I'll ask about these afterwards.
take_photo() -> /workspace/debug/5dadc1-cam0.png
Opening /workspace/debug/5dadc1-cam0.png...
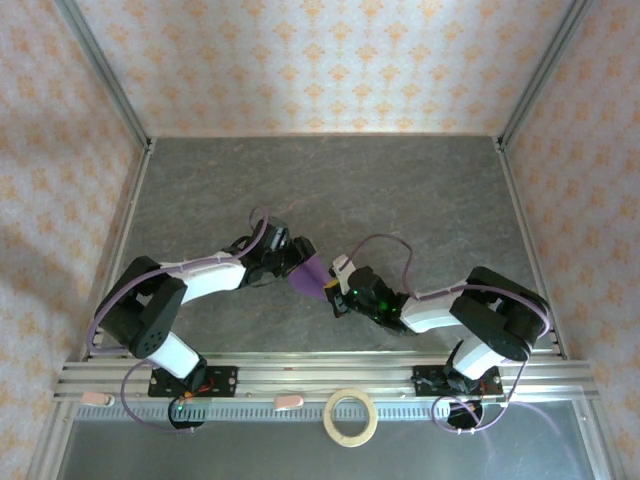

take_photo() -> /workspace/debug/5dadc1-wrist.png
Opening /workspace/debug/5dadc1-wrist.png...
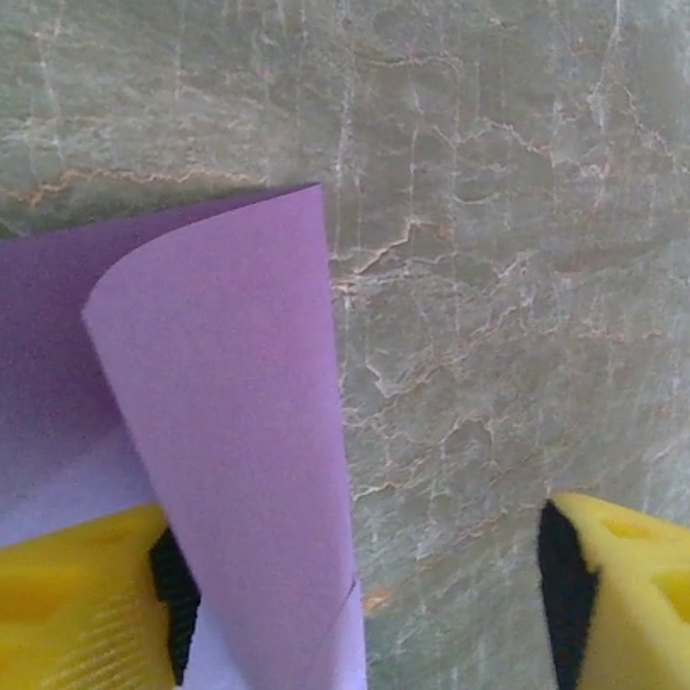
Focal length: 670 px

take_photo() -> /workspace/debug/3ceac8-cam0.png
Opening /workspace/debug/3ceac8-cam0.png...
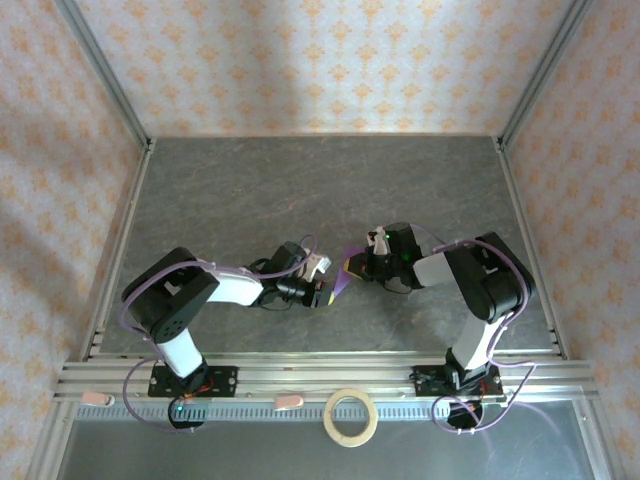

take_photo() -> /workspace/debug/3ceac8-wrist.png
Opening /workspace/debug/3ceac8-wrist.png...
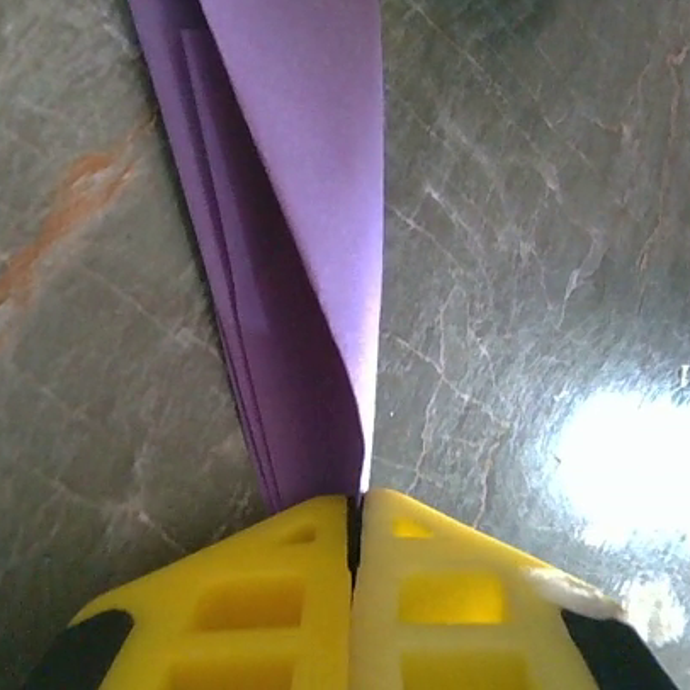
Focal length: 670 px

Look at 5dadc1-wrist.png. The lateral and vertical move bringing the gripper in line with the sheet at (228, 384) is 2.4 centimeters to the left and 0.6 centimeters up.
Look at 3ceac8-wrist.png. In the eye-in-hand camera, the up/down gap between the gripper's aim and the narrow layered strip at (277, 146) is 5.0 centimeters up.
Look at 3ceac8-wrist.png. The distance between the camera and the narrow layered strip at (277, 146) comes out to 8.9 centimeters.
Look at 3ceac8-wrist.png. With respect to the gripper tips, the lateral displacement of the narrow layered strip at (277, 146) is 1.2 centimeters to the left.
